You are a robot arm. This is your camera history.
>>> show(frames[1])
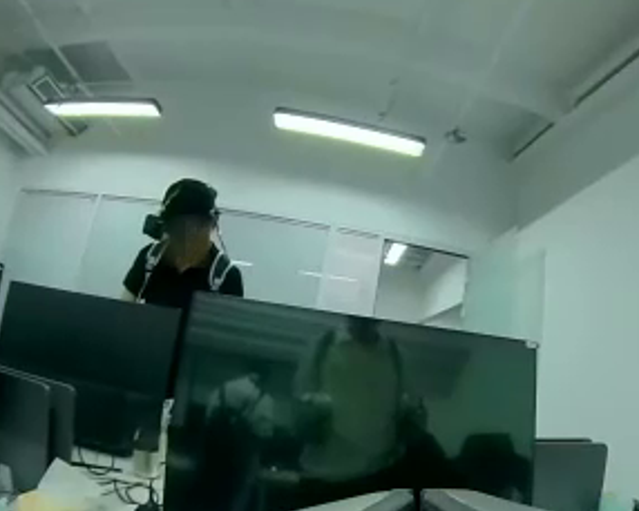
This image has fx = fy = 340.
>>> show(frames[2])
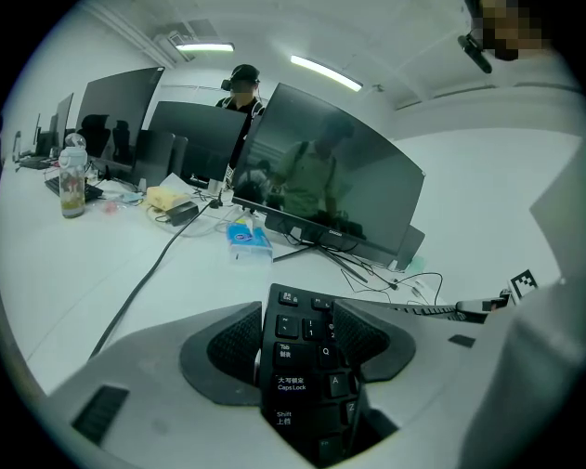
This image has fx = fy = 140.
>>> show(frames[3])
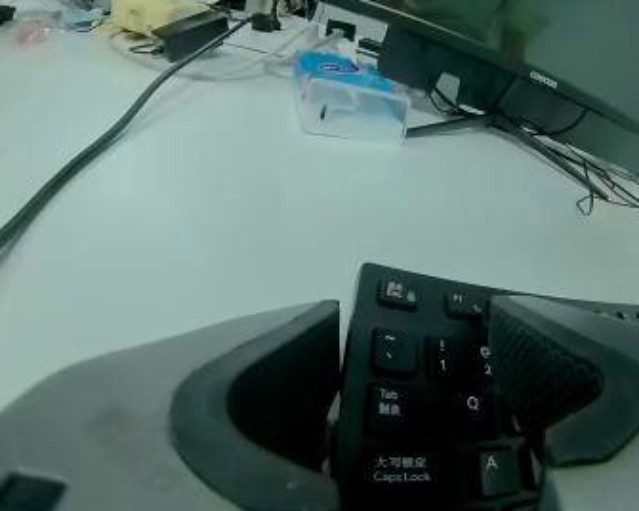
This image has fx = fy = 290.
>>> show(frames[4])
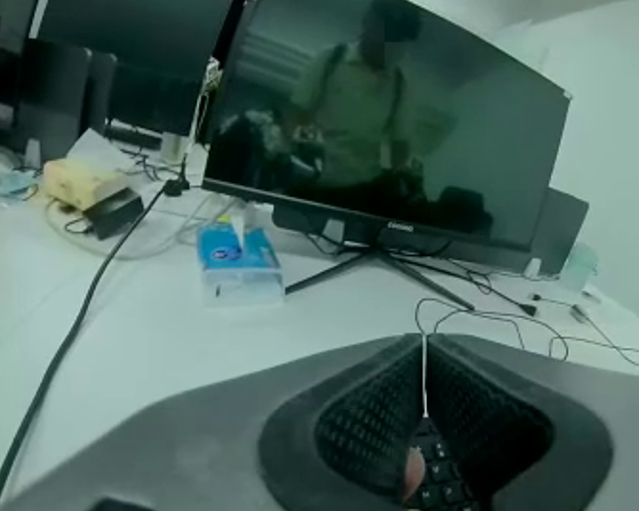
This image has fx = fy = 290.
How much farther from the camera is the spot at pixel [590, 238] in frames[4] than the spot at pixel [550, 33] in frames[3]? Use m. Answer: 0.98m.
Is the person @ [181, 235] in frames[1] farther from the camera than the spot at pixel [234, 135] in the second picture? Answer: Yep.
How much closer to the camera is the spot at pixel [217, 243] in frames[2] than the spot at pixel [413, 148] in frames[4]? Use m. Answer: 0.07m.
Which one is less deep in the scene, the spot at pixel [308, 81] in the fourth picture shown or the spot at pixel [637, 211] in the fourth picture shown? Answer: The spot at pixel [308, 81] in the fourth picture shown.
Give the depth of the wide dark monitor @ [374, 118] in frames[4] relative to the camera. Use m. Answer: 0.38m.
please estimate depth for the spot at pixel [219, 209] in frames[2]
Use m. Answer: 0.52m.
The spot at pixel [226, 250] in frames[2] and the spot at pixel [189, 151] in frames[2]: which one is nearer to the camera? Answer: The spot at pixel [226, 250] in frames[2].
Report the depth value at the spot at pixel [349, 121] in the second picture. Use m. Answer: 0.31m.
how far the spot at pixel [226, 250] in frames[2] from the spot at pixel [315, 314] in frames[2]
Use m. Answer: 0.28m.
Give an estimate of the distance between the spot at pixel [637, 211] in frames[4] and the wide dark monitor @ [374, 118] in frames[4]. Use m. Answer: 1.56m.
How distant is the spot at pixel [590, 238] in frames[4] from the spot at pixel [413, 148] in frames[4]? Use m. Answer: 1.56m.
